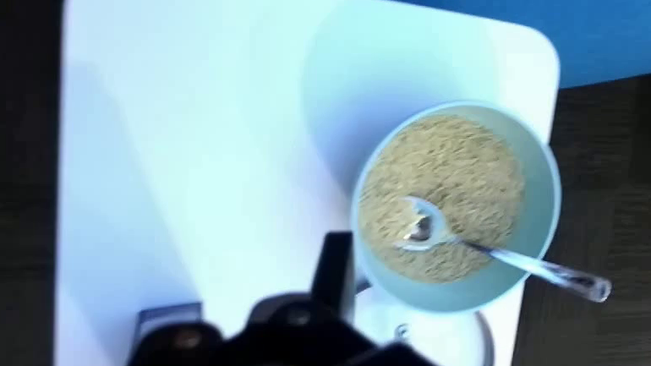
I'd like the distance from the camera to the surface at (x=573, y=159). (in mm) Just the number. 1214
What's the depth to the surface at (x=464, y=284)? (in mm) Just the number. 435
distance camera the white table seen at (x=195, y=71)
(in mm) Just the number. 439
